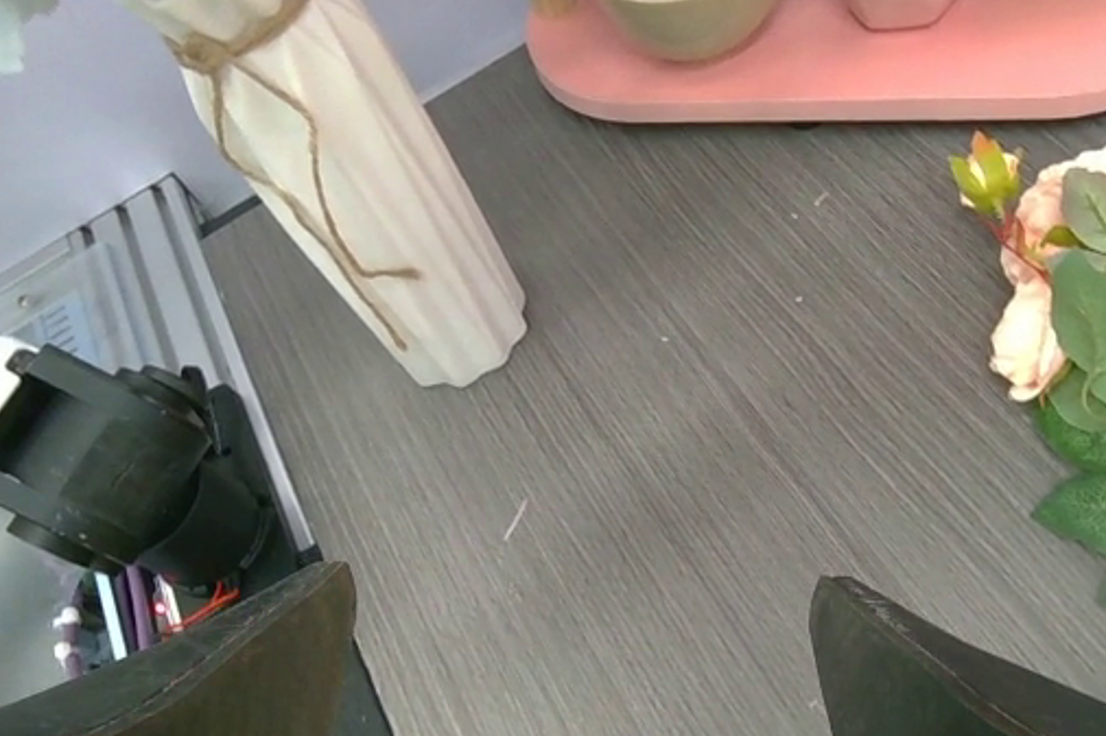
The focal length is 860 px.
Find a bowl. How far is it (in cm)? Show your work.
Pixel: (685, 14)
Opposite edges: (608, 16), (768, 16)
Size in the image = 768 - 608 = 160 px
True size: about 8.7 cm
Distance = focal length * true size / size in the image = 860 * 8.7 / 160 = 46.8 cm
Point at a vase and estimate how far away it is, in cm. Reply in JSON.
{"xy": [307, 101], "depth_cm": 30.3}
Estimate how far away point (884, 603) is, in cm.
12.3
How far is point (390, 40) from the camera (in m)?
0.591
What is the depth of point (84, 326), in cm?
57.6
